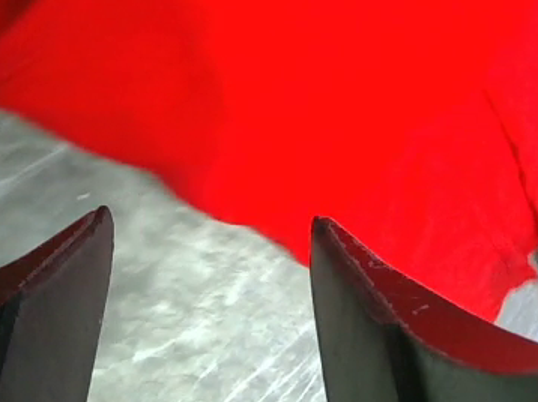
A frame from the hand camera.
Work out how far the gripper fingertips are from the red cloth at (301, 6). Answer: 4.2 inches.
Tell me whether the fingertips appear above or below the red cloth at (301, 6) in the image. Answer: Below.
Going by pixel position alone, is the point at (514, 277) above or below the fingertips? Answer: Below.
